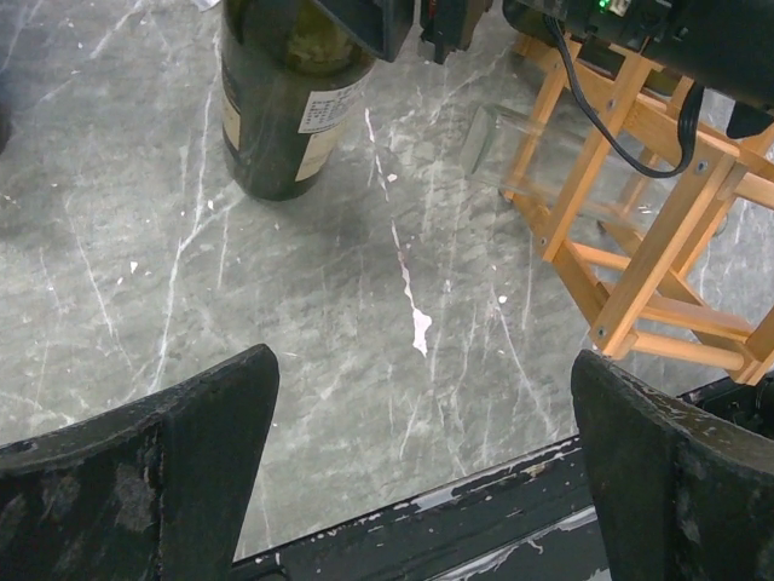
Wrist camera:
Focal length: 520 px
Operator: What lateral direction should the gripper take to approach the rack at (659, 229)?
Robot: Right
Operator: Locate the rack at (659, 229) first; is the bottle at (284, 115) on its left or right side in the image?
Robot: Left
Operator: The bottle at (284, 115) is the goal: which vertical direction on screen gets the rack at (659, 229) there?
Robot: Up
